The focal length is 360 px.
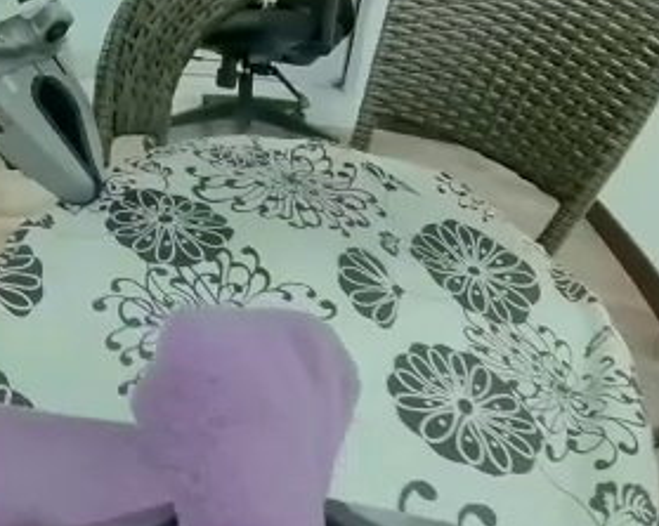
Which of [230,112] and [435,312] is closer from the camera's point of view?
[435,312]

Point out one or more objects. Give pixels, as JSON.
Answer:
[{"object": "cloth", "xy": [242, 425]}]

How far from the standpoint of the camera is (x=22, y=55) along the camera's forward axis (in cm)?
16.9

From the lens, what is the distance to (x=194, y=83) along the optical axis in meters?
1.479

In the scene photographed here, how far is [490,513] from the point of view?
0.360 feet

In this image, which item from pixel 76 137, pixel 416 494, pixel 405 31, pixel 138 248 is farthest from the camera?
pixel 405 31

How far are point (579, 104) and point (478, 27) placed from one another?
120 mm

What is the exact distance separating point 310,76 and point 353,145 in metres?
1.378

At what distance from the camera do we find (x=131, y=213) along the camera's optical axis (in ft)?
0.711

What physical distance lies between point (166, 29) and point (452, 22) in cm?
26.8

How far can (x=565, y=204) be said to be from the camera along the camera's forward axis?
31.6 cm

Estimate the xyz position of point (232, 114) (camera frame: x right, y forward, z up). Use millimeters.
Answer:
(-312, 1159, 509)

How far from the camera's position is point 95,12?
125.0 centimetres

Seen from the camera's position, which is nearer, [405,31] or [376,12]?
[405,31]

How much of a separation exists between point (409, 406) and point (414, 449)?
22mm

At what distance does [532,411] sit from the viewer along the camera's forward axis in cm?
16.0

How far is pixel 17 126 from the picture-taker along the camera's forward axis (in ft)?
0.545

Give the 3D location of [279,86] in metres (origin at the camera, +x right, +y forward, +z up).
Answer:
(-0.169, 1.293, 0.666)
